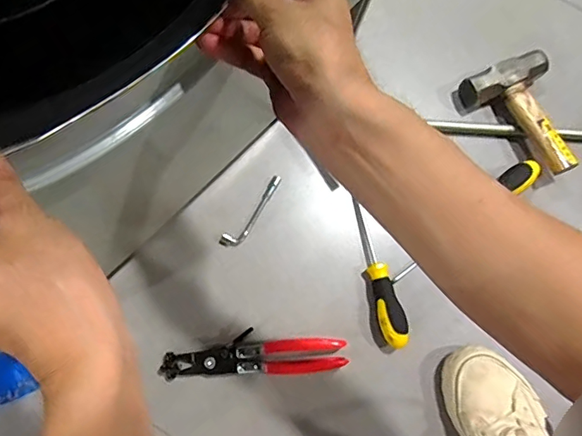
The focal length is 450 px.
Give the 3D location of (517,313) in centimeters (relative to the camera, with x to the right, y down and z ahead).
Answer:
(13.7, 5.9, 28.9)

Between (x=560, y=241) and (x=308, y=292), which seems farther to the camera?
(x=308, y=292)

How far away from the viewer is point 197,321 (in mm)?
548

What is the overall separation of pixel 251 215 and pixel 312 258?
9.7 centimetres

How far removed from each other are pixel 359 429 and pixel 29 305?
18.59 inches

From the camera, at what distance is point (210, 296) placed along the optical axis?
1.828 ft

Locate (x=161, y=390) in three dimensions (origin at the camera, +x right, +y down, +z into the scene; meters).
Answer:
(-0.157, 0.208, 0.523)

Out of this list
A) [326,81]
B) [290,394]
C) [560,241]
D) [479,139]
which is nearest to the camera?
[326,81]

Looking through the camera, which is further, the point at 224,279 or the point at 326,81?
the point at 224,279

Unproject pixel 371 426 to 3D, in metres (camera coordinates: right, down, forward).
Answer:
(0.096, 0.252, 0.548)

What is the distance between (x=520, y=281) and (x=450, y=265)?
0.039m

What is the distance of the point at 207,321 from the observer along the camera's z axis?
21.64 inches

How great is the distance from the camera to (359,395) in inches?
21.73

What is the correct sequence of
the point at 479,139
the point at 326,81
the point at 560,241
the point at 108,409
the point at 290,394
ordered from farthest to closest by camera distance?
the point at 479,139
the point at 290,394
the point at 560,241
the point at 326,81
the point at 108,409

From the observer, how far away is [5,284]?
172 millimetres

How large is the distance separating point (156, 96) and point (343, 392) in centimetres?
40.5

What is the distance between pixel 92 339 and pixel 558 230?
26.9 cm

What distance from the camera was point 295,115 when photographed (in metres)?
0.288

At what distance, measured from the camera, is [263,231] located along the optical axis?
589 mm

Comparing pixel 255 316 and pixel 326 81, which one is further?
pixel 255 316

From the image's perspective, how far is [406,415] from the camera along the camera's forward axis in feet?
1.819

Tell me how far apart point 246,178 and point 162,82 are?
0.865ft

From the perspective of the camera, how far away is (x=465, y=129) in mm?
644
